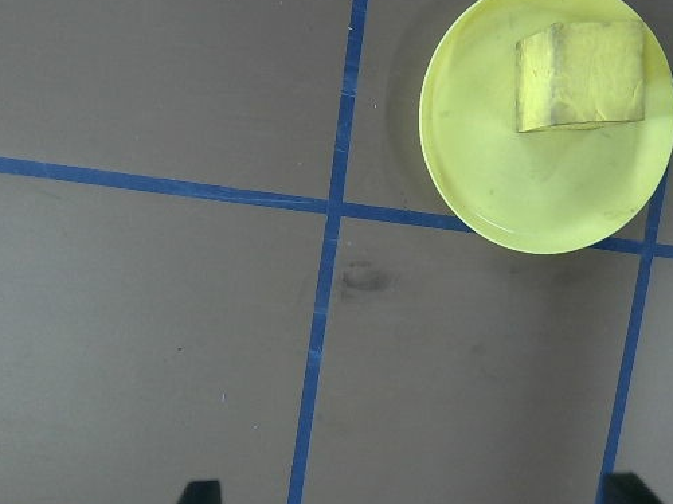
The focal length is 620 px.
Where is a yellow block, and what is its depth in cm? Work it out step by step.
Position in the image: (578, 73)
Opposite edges: (514, 78), (644, 73)
Apparent size = √((644 − 514)² + (78 − 73)²) = 130 px
Physical size ≈ 8.3 cm
Depth = focal length × physical size / apparent size = 620 × 8.3 / 130 = 39.6 cm
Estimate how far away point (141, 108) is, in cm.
40.1
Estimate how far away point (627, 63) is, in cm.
37.9
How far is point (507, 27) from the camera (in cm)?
42.4
